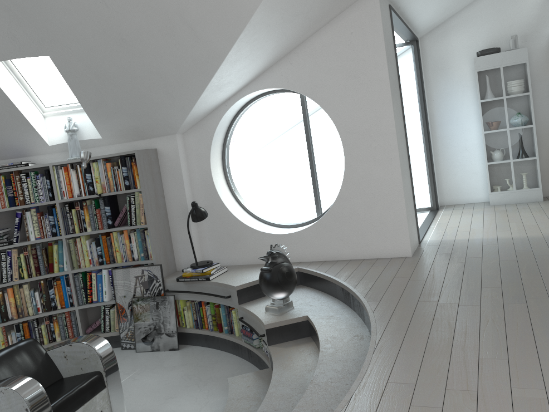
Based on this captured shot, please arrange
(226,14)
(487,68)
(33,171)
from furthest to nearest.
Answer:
(487,68)
(33,171)
(226,14)

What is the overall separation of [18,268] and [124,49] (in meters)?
2.64

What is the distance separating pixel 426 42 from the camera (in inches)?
276

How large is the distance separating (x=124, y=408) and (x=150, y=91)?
2.70 meters

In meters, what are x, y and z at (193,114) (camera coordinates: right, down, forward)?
(-0.81, -0.91, 4.92)

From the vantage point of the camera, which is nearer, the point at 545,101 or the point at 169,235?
the point at 169,235

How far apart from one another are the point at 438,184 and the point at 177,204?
397cm

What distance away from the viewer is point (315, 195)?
74.4 ft

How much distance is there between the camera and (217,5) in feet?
11.5

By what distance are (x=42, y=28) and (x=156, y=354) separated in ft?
10.4

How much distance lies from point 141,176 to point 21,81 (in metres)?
1.46

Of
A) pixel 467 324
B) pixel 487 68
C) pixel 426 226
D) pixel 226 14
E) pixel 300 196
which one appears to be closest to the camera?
pixel 467 324

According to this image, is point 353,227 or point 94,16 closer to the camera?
point 94,16

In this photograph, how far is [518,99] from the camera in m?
26.1

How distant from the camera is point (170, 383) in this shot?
4280 mm

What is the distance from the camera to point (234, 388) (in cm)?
364

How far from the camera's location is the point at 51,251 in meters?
5.25

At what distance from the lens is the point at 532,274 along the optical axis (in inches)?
140

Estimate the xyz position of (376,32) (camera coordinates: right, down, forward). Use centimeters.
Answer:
(91, -155, 437)

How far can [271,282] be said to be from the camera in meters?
3.97

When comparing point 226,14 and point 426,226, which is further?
point 426,226

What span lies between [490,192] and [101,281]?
5036mm

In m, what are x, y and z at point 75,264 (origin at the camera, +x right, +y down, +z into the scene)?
(-2.12, 0.63, 5.31)
